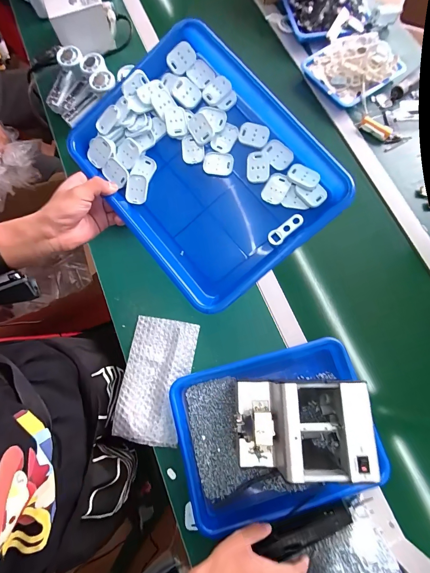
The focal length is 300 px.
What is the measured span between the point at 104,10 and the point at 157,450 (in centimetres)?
99.3

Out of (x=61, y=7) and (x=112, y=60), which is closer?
(x=61, y=7)

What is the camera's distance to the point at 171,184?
0.419 m

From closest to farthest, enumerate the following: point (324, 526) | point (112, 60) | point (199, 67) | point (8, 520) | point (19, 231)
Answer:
1. point (8, 520)
2. point (19, 231)
3. point (199, 67)
4. point (324, 526)
5. point (112, 60)

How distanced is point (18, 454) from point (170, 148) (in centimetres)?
40.0

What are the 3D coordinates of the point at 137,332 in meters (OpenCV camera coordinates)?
(-0.152, 0.092, 0.583)

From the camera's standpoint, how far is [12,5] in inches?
34.77

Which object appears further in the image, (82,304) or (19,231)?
(82,304)

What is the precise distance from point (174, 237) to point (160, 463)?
40.0 cm

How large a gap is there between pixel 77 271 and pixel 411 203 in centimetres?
98.9

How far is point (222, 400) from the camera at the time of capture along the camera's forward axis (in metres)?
0.542

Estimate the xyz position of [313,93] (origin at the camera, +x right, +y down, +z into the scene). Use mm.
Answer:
(248, -486, 746)

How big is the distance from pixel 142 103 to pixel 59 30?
0.589 metres

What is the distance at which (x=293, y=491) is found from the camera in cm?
49.9

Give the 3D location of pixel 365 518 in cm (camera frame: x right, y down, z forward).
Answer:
(24.3, 37.3, 47.6)

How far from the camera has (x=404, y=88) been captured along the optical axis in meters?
0.707

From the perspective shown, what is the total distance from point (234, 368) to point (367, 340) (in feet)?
2.335

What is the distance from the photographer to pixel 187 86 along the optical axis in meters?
0.405

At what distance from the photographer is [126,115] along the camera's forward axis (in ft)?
1.357

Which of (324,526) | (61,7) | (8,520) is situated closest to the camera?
(8,520)

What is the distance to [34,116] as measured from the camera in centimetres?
99.4

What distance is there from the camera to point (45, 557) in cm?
38.7

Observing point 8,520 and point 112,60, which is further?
point 112,60
